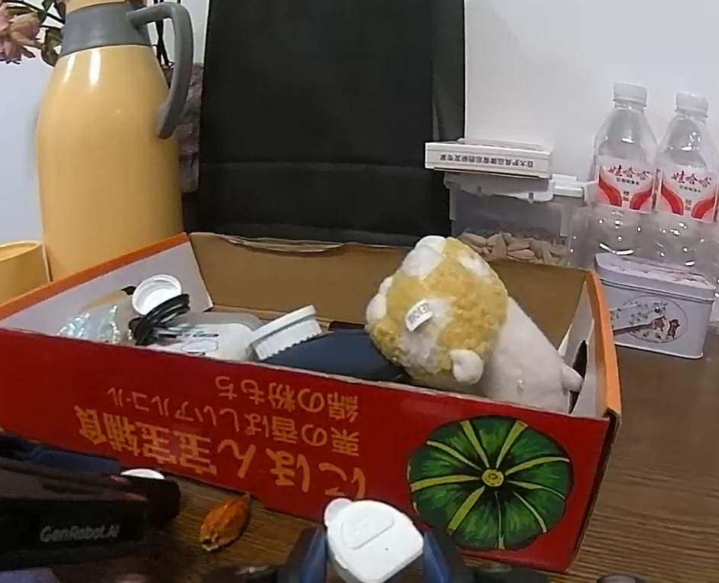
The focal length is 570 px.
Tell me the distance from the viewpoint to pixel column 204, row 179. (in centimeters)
58.1cm
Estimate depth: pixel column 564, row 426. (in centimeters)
17.2cm
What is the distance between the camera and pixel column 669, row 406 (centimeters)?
33.2cm
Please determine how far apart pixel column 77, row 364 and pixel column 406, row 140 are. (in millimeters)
340mm
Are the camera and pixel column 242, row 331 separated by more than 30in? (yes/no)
No
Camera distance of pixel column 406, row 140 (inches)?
19.1in
